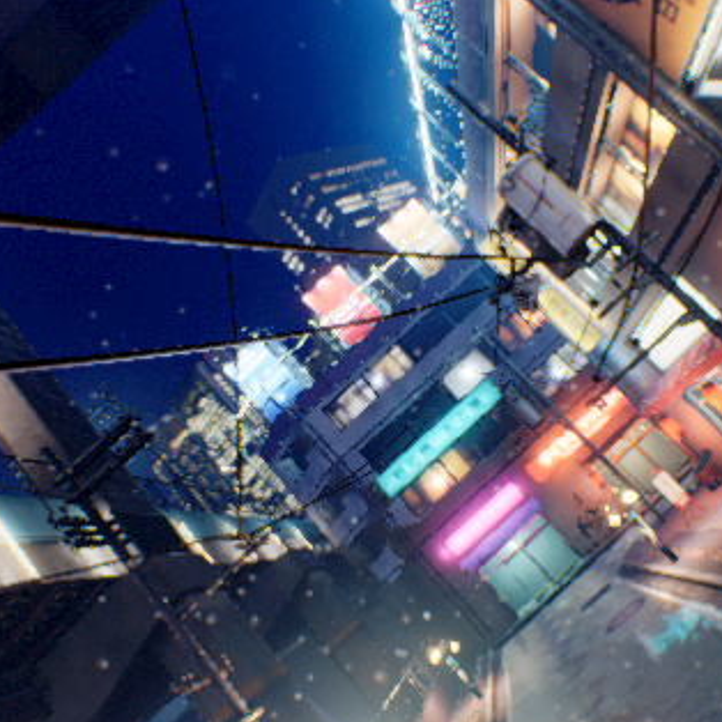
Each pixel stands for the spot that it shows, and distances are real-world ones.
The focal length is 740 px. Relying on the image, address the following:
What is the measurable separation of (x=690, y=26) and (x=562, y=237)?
343 centimetres

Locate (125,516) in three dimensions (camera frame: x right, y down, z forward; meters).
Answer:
(-6.44, 4.35, 20.30)

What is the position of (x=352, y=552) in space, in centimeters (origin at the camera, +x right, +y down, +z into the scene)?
(-33, 1036, 3877)

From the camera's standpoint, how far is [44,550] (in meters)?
16.9

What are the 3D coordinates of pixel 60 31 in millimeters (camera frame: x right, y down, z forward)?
(-10114, -11101, 26077)

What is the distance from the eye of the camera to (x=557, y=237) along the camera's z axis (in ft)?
38.3

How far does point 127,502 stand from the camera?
21233 millimetres

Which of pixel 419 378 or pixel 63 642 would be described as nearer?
pixel 63 642

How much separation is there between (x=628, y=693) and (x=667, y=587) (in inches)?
208

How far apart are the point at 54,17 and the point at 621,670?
25986 mm

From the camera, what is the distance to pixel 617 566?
26.6 metres

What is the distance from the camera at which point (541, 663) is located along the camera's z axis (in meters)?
22.4

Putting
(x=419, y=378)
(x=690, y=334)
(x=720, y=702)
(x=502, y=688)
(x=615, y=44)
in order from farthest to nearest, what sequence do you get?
(x=419, y=378)
(x=502, y=688)
(x=690, y=334)
(x=615, y=44)
(x=720, y=702)

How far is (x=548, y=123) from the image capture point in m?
17.0

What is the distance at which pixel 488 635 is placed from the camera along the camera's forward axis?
3462 centimetres

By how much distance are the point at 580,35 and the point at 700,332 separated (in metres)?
9.02

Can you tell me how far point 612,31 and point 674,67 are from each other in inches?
51.8

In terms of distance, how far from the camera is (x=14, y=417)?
2146 cm

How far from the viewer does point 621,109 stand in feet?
51.9

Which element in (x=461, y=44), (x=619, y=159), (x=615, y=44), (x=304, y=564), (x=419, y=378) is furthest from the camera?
(x=419, y=378)

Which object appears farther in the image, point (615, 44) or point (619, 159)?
point (619, 159)

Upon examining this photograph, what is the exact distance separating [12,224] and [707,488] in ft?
82.4

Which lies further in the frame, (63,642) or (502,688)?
(502,688)
